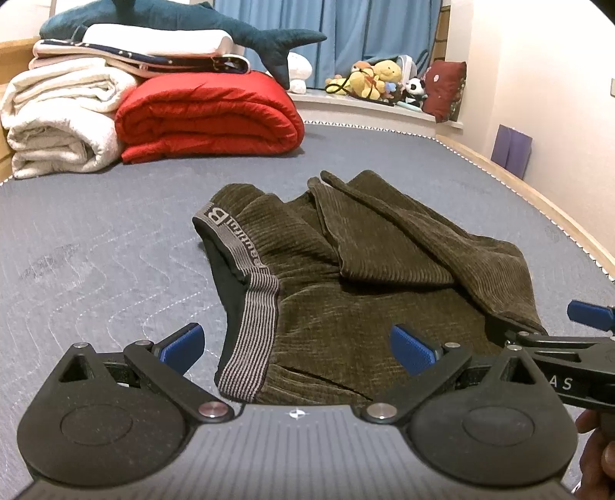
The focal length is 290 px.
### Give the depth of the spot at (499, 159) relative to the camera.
About 112.2 centimeters.

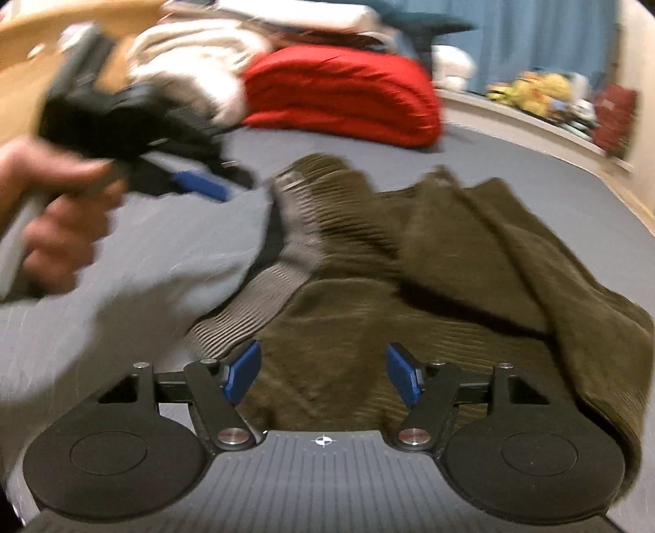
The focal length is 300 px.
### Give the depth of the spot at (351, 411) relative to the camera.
About 21.3 centimeters.

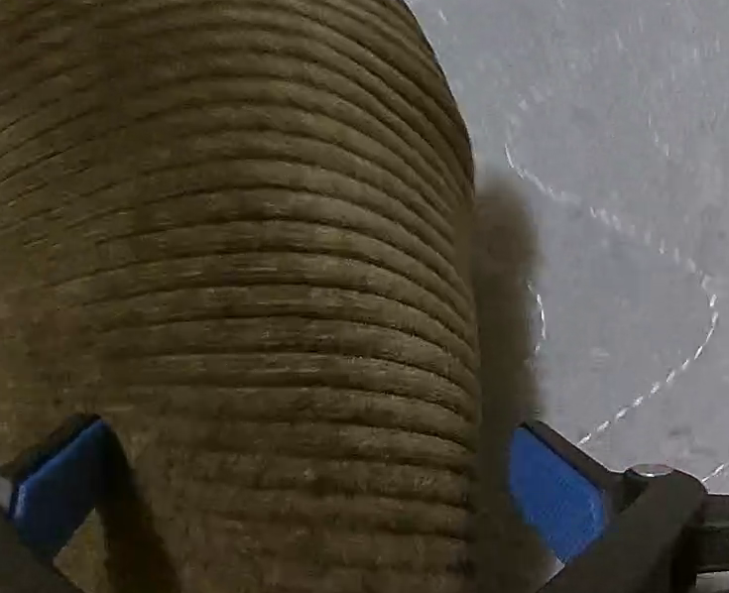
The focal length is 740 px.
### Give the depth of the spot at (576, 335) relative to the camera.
About 22.4 centimeters.

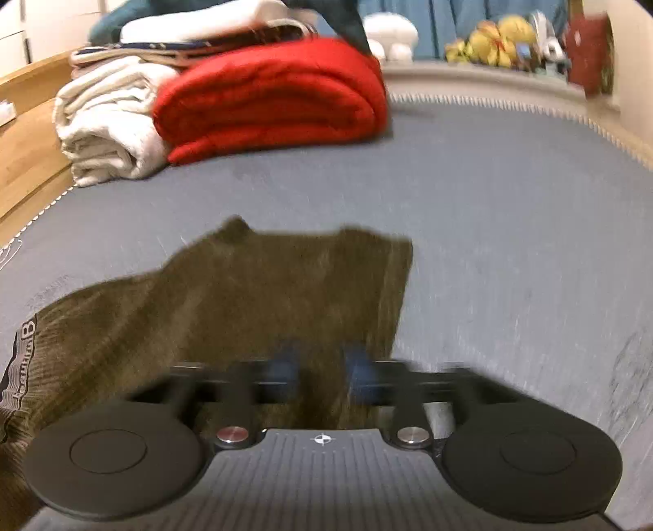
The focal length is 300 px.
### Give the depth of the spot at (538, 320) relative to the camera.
About 22.6 centimeters.

